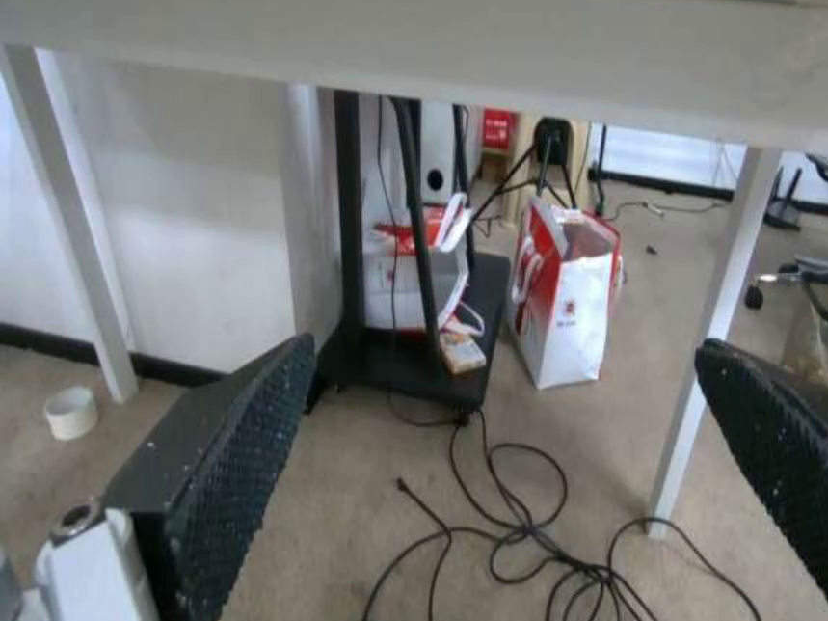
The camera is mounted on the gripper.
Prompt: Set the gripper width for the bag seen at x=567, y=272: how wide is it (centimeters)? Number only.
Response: 27.7

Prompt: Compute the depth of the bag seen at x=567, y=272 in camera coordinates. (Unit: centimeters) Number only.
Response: 115.4

